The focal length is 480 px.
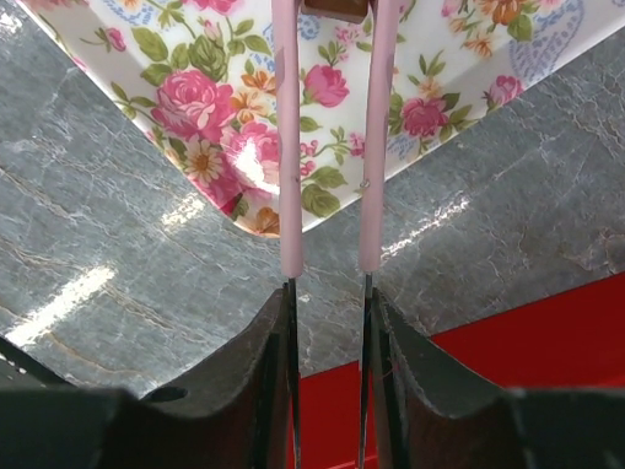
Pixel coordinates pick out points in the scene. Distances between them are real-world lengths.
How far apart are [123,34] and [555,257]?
20.0cm

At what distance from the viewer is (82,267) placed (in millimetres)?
209

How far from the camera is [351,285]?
22.1 centimetres

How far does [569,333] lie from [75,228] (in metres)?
0.218

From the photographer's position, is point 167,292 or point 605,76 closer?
point 605,76

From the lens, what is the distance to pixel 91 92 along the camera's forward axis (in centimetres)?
17.2

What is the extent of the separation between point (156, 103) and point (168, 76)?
10mm

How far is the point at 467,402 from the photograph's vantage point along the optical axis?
0.066m

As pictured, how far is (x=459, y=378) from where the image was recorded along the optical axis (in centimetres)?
7.8

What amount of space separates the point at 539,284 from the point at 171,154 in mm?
176

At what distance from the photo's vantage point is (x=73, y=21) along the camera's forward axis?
0.493 feet

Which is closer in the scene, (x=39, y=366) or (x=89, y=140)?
(x=89, y=140)

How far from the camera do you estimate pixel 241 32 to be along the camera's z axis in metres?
0.160

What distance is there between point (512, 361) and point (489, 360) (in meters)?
0.010

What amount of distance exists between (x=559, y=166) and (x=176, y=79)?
0.154 metres

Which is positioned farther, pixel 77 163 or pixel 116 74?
pixel 77 163

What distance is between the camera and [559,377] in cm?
19.5

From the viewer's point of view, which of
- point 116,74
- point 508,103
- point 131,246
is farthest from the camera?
point 131,246

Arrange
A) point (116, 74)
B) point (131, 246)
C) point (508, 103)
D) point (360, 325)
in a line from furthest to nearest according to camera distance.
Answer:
point (360, 325) > point (131, 246) > point (508, 103) > point (116, 74)

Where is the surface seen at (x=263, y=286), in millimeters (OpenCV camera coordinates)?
(-22, 24, 219)

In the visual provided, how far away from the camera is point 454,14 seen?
159 millimetres

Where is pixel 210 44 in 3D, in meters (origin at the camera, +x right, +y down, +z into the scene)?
(-0.034, -0.064, 0.162)

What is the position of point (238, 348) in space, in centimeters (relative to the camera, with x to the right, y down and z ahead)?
(-1.5, 2.3, 9.7)
